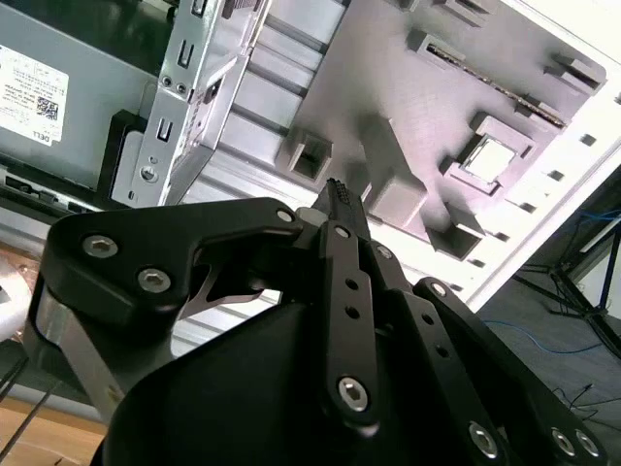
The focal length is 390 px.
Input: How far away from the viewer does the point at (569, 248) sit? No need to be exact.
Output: About 55 inches.
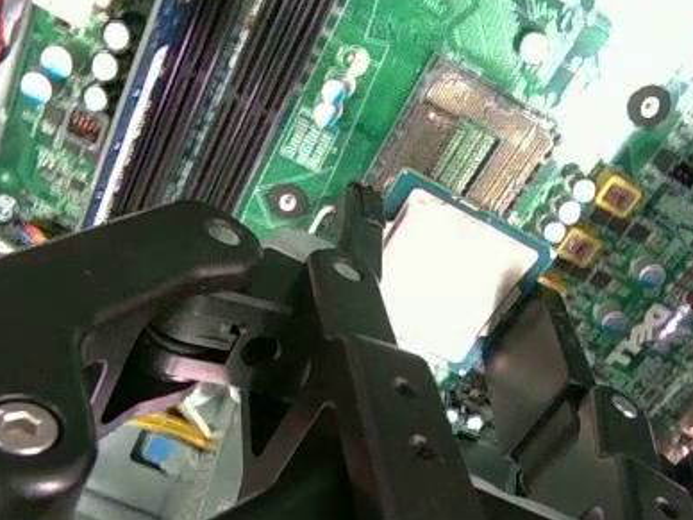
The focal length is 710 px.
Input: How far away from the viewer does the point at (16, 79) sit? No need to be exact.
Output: About 8 inches.
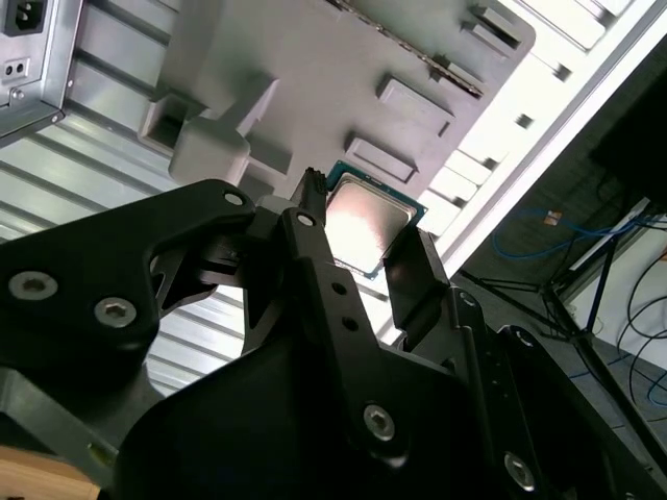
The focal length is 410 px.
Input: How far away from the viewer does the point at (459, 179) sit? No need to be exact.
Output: About 13 inches.
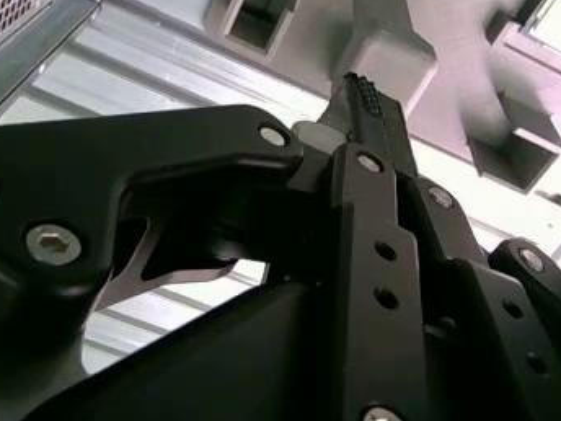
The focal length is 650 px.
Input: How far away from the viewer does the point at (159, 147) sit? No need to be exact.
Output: About 4 inches.
